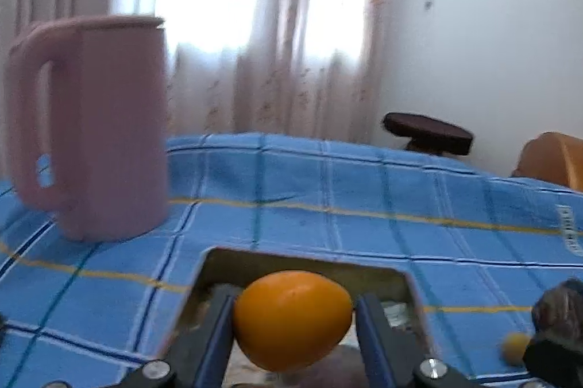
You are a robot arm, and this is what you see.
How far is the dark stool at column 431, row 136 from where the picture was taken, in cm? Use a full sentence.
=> Looking through the camera, the dark stool at column 431, row 136 is about 195.2 centimetres away.
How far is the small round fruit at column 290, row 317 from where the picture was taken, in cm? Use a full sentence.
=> Looking through the camera, the small round fruit at column 290, row 317 is about 10.2 centimetres away.
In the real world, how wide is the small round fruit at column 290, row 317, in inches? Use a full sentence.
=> The small round fruit at column 290, row 317 has a width of 1.5 inches.
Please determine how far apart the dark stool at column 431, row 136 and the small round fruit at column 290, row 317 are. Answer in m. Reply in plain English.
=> Straight-line distance, the dark stool at column 431, row 136 to the small round fruit at column 290, row 317: 2.082 metres.
